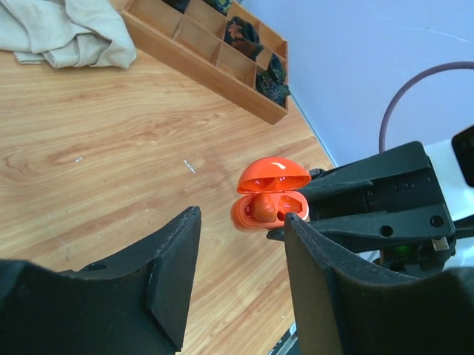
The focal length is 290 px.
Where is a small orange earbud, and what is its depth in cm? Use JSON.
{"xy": [264, 212], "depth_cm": 16.6}
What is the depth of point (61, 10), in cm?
38.5
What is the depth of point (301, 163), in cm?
63.9
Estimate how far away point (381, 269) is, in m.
0.08
